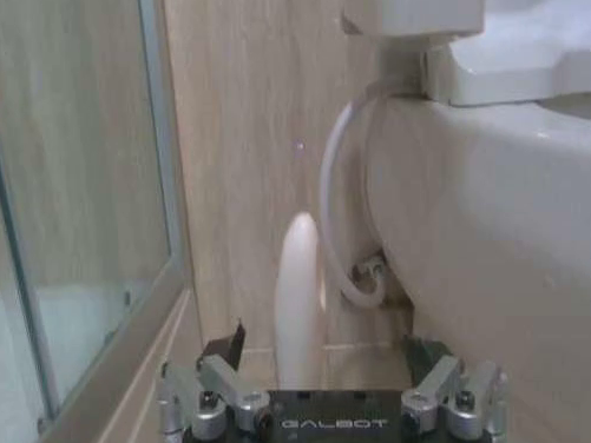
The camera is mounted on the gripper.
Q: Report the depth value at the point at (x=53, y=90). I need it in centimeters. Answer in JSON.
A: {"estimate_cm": 50.1}
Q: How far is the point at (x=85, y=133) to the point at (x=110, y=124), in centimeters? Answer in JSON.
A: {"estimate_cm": 5.4}
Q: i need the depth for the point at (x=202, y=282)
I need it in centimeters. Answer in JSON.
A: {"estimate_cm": 70.5}
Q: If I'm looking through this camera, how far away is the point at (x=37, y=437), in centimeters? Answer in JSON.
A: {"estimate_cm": 43.2}
